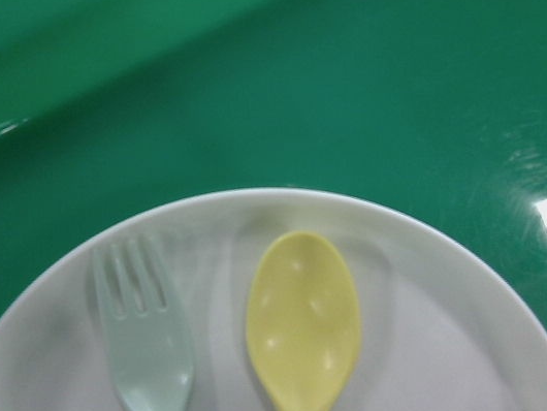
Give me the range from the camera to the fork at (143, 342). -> 15.1 centimetres
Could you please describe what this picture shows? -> The picture shows part of a white plate on a shiny green surface, with a pale green fork and a yellow spoon lying on the plate.
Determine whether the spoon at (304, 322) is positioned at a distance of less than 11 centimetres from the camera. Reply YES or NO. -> NO
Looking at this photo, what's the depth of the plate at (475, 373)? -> 15.2 centimetres
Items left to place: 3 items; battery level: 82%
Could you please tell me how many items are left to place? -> 3 items
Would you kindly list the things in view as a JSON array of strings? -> ["plate", "fork", "spoon", "green surface"]
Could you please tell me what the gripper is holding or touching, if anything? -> No gripper is visible in the photo, and nothing is seen being held.
